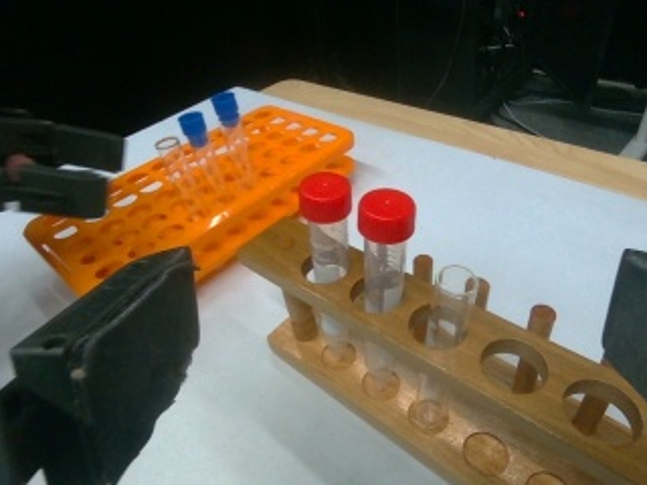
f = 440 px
1. For this photo, is point (282, 132) or point (546, 87) closer to the camera? Answer in a sentence.
Comparing point (282, 132) with point (546, 87), the nearer to the camera is point (282, 132).
2. Which is at less depth: point (496, 201) or point (387, 156)? Answer in a sentence.
Between point (496, 201) and point (387, 156), the one closer to the camera is point (496, 201).
3. what is distance of point (500, 146) to the camera
Answer in a sentence.
The depth of point (500, 146) is 46.2 cm.
4. Find the distance between point (575, 233) and the camera. Answer in a sentence.
The estimated depth of point (575, 233) from the camera is 31.4 cm.
5. Quick check: how far is point (280, 120) from point (496, 201)? Answer in a sentence.
Point (280, 120) and point (496, 201) sit about 21.7 cm from each other.
6. Any idea how far point (546, 87) is from point (575, 233)? Answer in a sentence.
The actual distance between point (546, 87) and point (575, 233) is close to 194.8 cm.
7. What depth would a depth sensor at the camera report for point (280, 120)? Answer in a sentence.
The picture puts point (280, 120) at a depth of 43.0 cm.
